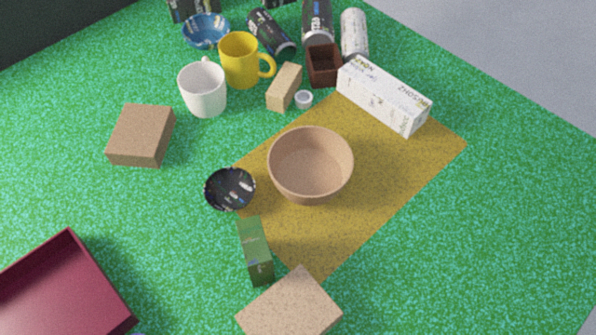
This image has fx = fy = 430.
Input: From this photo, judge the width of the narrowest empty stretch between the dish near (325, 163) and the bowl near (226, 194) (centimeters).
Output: 2.7
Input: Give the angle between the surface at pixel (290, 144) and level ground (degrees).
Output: 75
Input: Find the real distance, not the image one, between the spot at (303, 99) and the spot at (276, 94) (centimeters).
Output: 6.7
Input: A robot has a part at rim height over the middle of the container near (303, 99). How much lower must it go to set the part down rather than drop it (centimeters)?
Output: 1.5
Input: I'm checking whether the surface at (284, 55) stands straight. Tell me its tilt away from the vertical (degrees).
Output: 0
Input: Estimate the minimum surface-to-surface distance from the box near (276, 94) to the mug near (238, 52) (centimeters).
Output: 0.7
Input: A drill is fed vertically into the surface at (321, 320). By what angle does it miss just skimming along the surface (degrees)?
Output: 90
